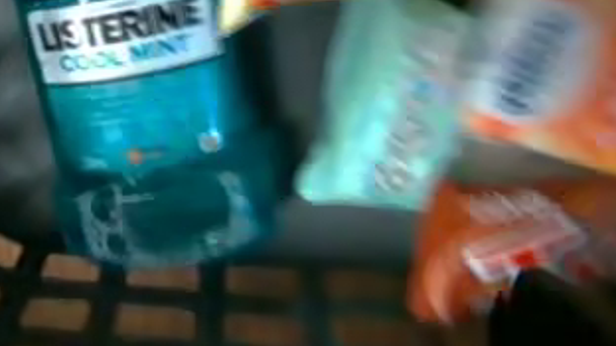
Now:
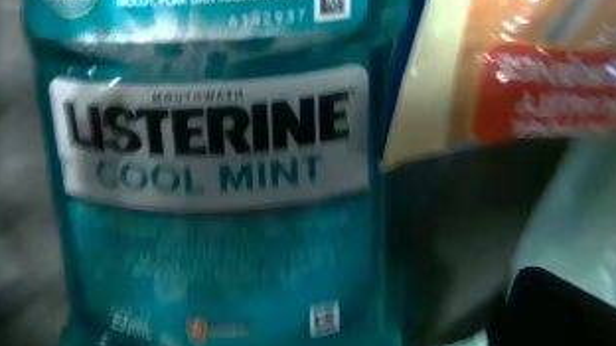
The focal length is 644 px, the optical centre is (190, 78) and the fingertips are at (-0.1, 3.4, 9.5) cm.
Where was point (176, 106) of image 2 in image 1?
[99, 14]
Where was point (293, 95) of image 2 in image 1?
[163, 0]
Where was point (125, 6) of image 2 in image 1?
out of view
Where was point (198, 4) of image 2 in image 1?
out of view
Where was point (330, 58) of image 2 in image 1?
out of view
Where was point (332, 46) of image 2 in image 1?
out of view
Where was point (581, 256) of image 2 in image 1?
[365, 92]
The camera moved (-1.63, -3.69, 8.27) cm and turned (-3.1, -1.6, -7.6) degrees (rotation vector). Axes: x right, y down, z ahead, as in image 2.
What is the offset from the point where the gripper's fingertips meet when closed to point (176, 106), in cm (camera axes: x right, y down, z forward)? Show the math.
Match in image 1: (99, 14)
Lens distortion: small
With the camera's turn undone = (99, 14) rotated by (3.1, 1.6, 7.6) degrees = (128, -31)
Disparity in y = -31 - 106 = -137 px
Pixels from centre = -31 - 78 = -109 px
Depth = (focal length * move down - pixels from centre * move ahead) / disparity = (644 * (-3.69) - (-109) * 8.27) / (-137) = (-2376.36 - (-901.43)) / (-137) = -1474.93 / (-137) = 10.8 cm
Right of the camera = (x - centre x) * depth / focal length = (176 - 190) * 10.8 / 644 = -0.2 cm
Down from the camera = (y - centre y) * depth / focal length = (106 - 78) * 10.8 / 644 = 0.5 cm
From the fingertips = (right, down, depth) - fingertips = (-0.2, 0.5, 10.8) - (-0.1, 3.4, 9.5) = (-0.1, -2.9, 1.3) cm
Between the fingers? no
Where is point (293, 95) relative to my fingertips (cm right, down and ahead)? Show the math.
Match in image 1: (163, 0)
Lens distortion: small
With the camera's turn undone = (163, 0) rotated by (3.1, 1.6, 7.6) degrees = (194, -37)
Disparity in y = -37 - 95 = -132 px
Pixels from centre = -37 - 78 = -115 px
Depth = (focal length * move down - pixels from centre * move ahead) / disparity = (644 * (-3.69) - (-115) * 8.27) / (-132) = (-2376.36 - (-951.05)) / (-132) = -1425.31 / (-132) = 10.8 cm
Right of the camera = (x - centre x) * depth / focal length = (293 - 190) * 10.8 / 644 = 1.7 cm
Down from the camera = (y - centre y) * depth / focal length = (95 - 78) * 10.8 / 644 = 0.3 cm
From the fingertips = (right, down, depth) - fingertips = (1.7, 0.3, 10.8) - (-0.1, 3.4, 9.5) = (1.8, -3.1, 1.3) cm
Between the fingers? no
